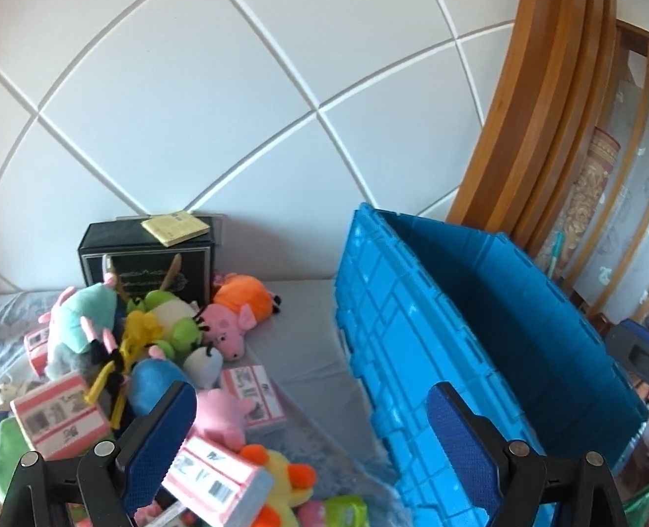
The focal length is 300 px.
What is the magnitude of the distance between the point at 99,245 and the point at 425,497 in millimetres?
664

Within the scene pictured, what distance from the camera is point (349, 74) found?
0.566m

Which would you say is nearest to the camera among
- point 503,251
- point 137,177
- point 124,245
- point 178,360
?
point 178,360

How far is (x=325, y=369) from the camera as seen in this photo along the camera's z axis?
59.2 centimetres

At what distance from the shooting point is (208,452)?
0.284 metres

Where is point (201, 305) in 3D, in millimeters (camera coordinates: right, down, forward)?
(-267, 86, 618)

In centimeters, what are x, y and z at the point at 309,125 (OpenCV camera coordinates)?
(-2.9, -30.1, 61.2)

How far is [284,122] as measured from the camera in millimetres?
591

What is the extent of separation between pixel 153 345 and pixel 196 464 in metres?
0.208

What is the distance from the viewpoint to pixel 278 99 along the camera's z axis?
556 mm

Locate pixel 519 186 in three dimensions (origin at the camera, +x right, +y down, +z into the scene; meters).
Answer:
(0.554, -0.234, 0.721)

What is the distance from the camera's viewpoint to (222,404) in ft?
1.169

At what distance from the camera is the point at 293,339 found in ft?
2.103

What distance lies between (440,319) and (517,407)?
13.7 centimetres

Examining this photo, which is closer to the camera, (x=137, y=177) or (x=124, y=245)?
(x=124, y=245)

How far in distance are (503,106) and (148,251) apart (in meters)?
0.886

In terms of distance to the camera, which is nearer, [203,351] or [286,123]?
[203,351]

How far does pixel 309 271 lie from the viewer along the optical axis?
847mm

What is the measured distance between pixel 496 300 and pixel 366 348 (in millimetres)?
401

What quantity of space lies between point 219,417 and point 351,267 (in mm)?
336

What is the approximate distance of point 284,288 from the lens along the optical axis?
784 millimetres

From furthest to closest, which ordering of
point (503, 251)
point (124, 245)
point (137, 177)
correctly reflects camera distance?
1. point (503, 251)
2. point (137, 177)
3. point (124, 245)

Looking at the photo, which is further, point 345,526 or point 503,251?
point 503,251
